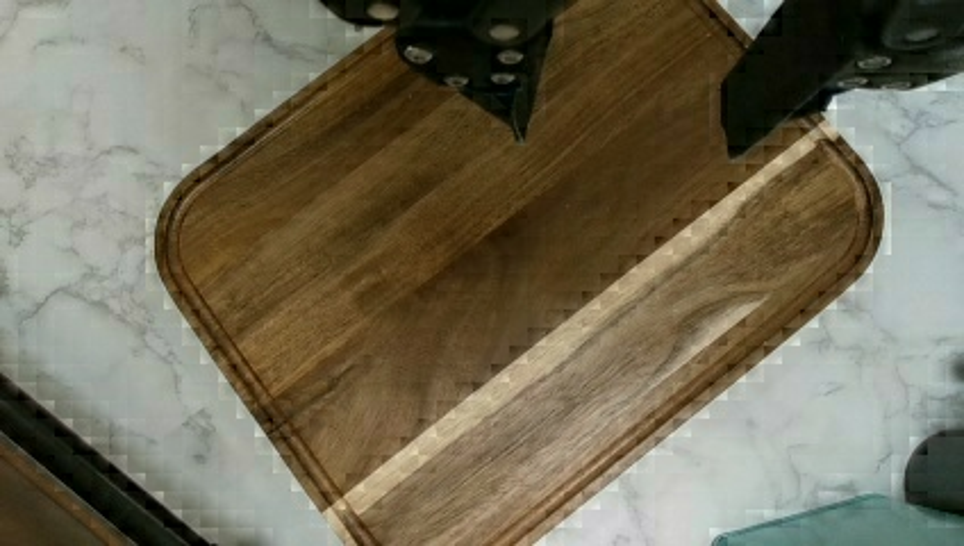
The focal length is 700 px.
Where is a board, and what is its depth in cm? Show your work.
Location: (476, 305)
Opposite edges: (370, 41), (666, 436)
Size in the image = √((666 − 370)² + (436 − 41)²) = 494 px
Real size ≈ 31.7 cm
Distance from the camera = focal length × real size ÷ size in the image = 700 × 31.7 ÷ 494 = 44.9 cm
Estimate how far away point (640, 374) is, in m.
0.425
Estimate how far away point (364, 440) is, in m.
0.423
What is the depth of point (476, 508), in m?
0.415
